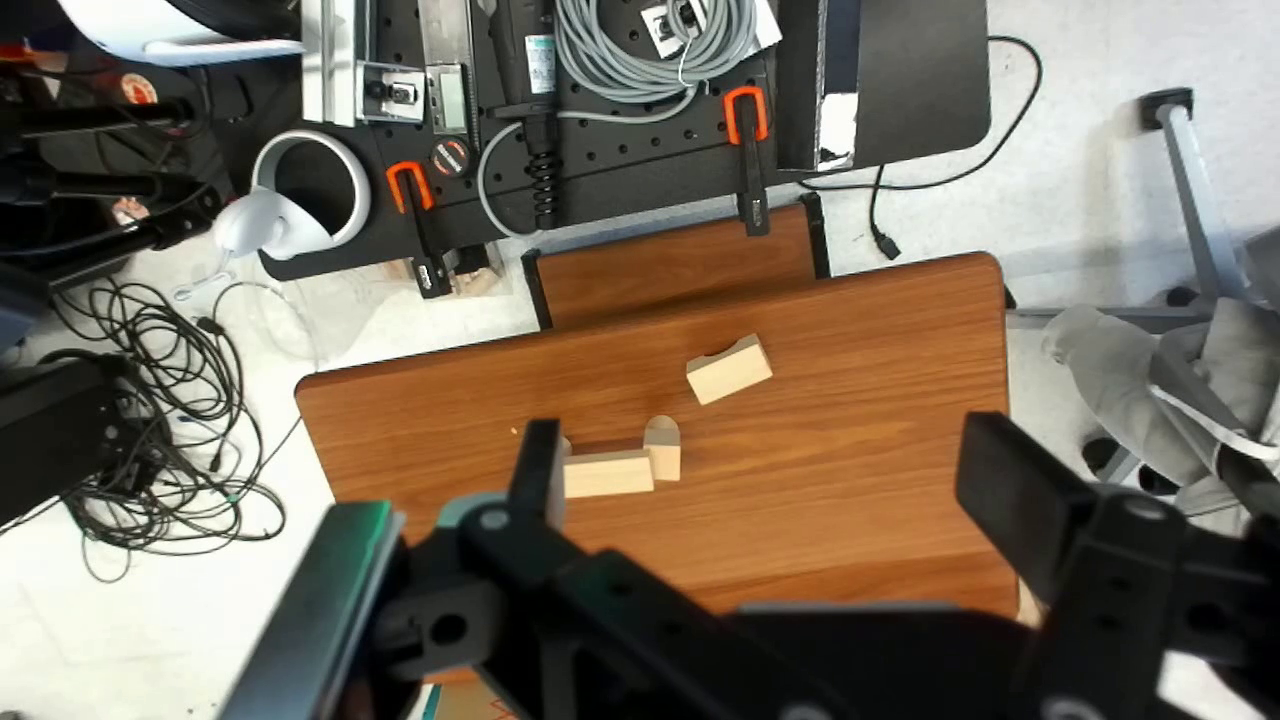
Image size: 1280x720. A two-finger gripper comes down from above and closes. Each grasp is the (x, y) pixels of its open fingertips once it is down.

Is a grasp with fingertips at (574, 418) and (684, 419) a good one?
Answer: No

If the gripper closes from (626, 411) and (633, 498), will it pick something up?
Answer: Yes

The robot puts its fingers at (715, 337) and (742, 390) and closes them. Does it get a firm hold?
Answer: Yes

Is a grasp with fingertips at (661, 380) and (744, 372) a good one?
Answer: No

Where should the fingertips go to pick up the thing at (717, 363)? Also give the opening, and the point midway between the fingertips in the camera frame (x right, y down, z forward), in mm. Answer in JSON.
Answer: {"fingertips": [[715, 324], [753, 398]], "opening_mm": 72, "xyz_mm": [76, 0, 594]}

